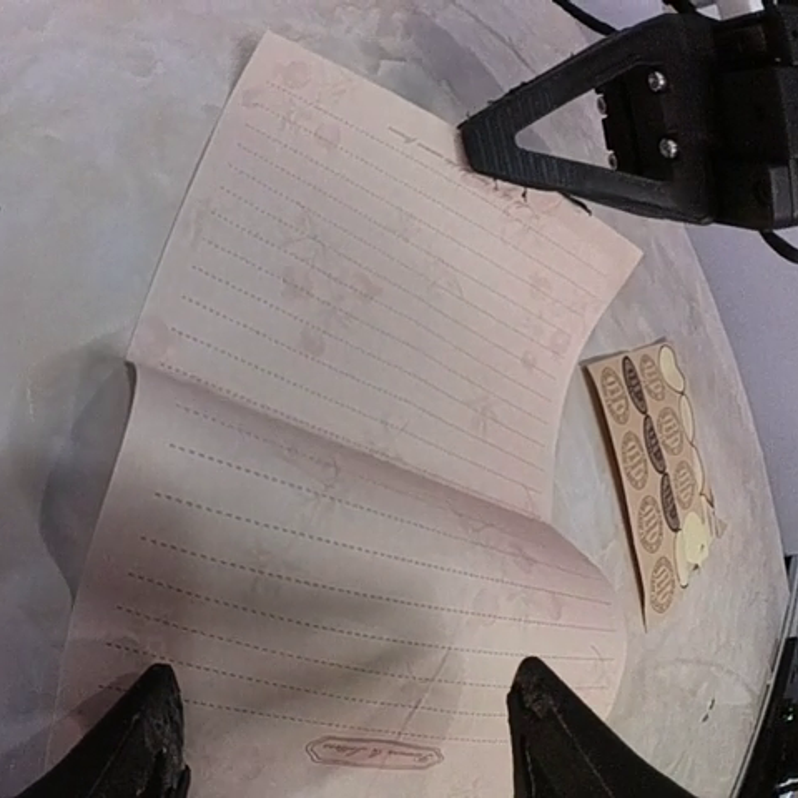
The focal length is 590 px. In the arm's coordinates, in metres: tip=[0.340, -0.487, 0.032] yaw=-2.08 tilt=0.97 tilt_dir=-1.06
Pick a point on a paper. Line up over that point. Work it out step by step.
Paper: pixel (644, 391)
Spot straight below the gripper: (284, 678)
Gap right in the picture ≈ 0.190 m
Gap up in the picture ≈ 0.098 m
Picture right, in the arm's axes = (cos(yaw), sin(yaw)) = (cos(-2.08), sin(-2.08)) = (-0.487, -0.873)
Picture up, in the arm's axes = (-sin(yaw), cos(yaw)) = (0.873, -0.487)
Move = gap right * picture right + gap up * picture up = 0.190 * (-0.487, -0.873) + 0.098 * (0.873, -0.487) = (-0.007, -0.214) m
New position = tip + move = (0.340, -0.487) + (-0.007, -0.214) = (0.333, -0.701) m
Length of the move = sqrt((-0.007)^2 + (-0.214)^2) = 0.214 m
Lined up already (within 0.02 m)? 0.214 >= 0.02, so no
